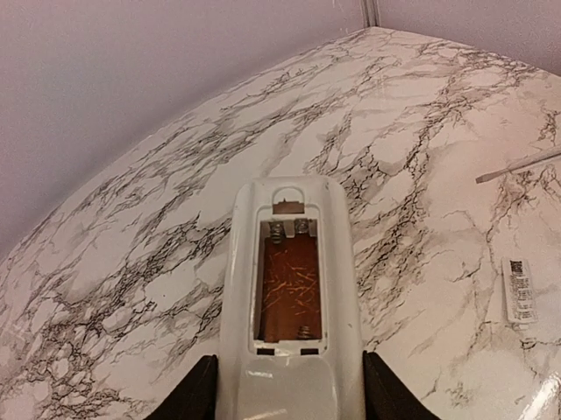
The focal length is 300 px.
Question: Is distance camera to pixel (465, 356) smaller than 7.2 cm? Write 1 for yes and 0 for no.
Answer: 0

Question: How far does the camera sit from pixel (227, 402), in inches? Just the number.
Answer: 3.0

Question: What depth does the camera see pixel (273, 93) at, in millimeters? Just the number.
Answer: 458

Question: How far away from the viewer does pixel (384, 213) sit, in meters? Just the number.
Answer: 0.244

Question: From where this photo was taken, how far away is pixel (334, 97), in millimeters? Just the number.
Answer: 398

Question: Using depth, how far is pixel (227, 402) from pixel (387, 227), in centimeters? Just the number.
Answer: 19.3

